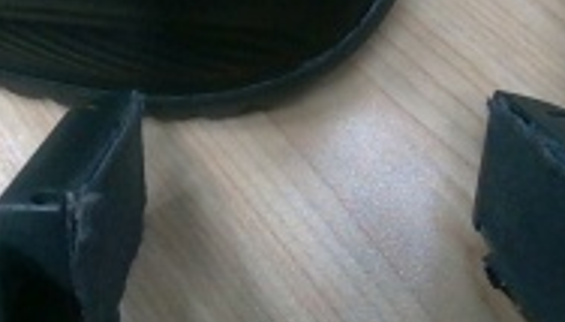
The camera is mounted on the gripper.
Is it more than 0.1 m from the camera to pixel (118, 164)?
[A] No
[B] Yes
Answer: [A]
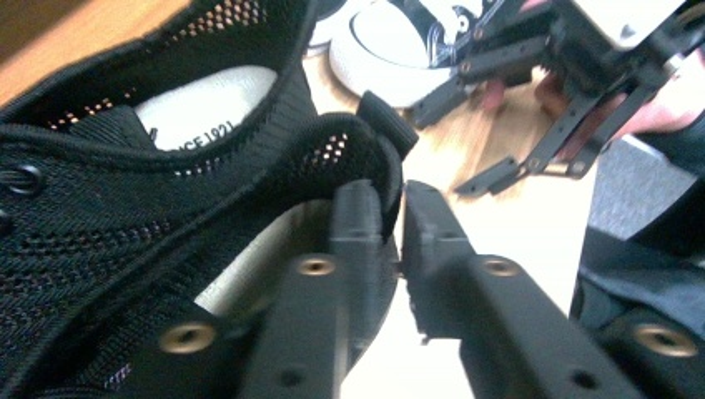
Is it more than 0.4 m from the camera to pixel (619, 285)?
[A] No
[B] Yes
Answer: [A]
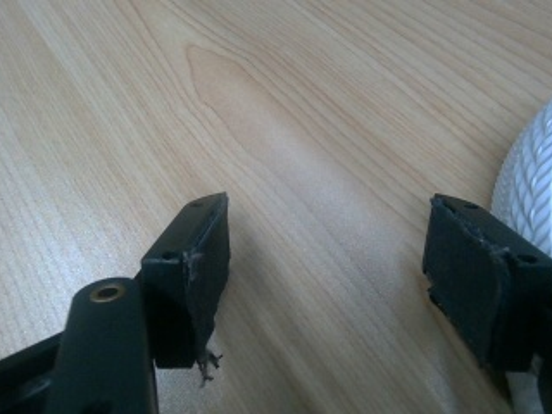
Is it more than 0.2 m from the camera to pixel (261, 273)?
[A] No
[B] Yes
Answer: [A]
